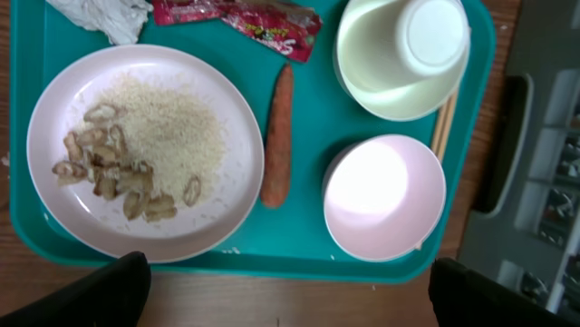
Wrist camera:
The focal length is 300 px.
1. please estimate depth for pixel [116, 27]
Approx. 21.9 cm
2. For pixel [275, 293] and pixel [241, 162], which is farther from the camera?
Pixel [275, 293]
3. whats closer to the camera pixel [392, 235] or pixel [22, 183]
Pixel [22, 183]
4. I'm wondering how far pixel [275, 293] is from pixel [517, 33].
Approx. 38.1 cm
